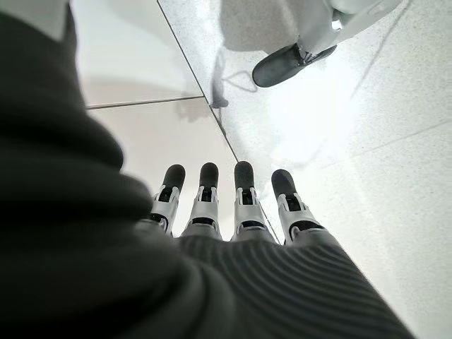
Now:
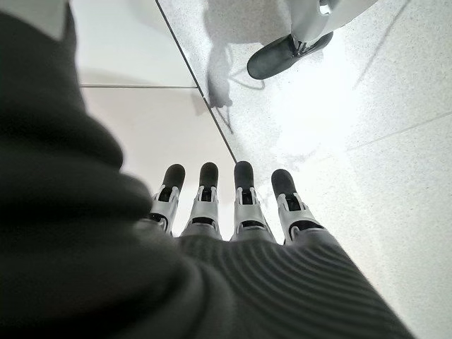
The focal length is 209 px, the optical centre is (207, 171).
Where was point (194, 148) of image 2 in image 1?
[204, 158]
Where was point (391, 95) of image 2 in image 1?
[395, 102]
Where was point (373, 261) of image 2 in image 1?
[379, 266]
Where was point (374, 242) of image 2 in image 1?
[380, 247]
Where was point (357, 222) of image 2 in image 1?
[362, 227]
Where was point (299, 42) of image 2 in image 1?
[306, 53]
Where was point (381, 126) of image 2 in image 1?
[385, 132]
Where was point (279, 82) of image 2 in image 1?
[283, 89]
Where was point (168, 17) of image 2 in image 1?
[173, 26]
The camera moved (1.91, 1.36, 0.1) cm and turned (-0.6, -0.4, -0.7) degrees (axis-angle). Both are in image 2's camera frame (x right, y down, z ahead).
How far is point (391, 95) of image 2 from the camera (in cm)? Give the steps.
Match in image 1: (395, 102)
Lens distortion: small
Corrected for the turn = (395, 102) rotated by (0.6, 0.4, 0.7) degrees = (399, 101)
Shift in x = 399 - 391 = 8 px, too small to triangulate
Estimated depth: about 45.2 cm
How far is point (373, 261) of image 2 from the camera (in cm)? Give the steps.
Match in image 1: (379, 266)
Lens distortion: small
Corrected for the turn = (379, 266) rotated by (0.6, 0.4, 0.7) degrees = (379, 266)
Shift in x = 379 - 373 = 6 px, too small to triangulate
Estimated depth: about 57.2 cm
